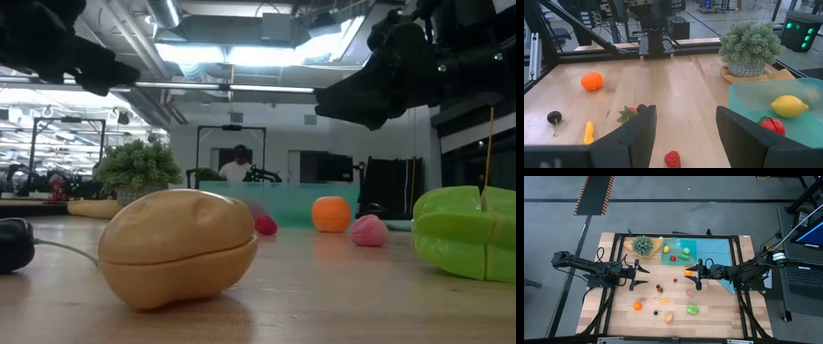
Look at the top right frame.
### Tell me how far the end effector's fingertips are from the lemon at x=789, y=105.
10.9 inches

